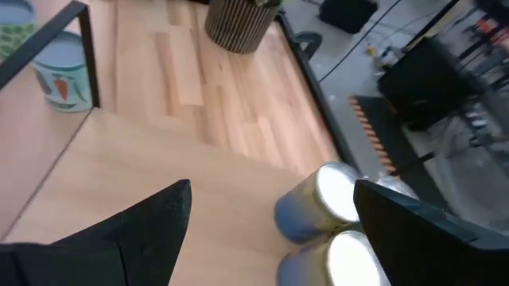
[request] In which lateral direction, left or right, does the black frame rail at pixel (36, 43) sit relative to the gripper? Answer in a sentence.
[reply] With the gripper as reference, the black frame rail at pixel (36, 43) sits to the left.
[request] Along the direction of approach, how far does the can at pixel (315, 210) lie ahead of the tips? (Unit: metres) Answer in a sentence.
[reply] The along-axis distance from the fingertips to the can at pixel (315, 210) works out to 0.128 metres.
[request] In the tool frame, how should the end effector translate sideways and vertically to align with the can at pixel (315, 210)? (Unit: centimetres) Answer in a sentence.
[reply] To line the gripper up with the can at pixel (315, 210) in its own frame, it should move 5.4 centimetres right and 10.1 centimetres down.
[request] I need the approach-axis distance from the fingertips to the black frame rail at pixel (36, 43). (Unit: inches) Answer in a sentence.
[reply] The black frame rail at pixel (36, 43) lies ahead of the gripper tips, along the gripper axis, by 3.8 inches.
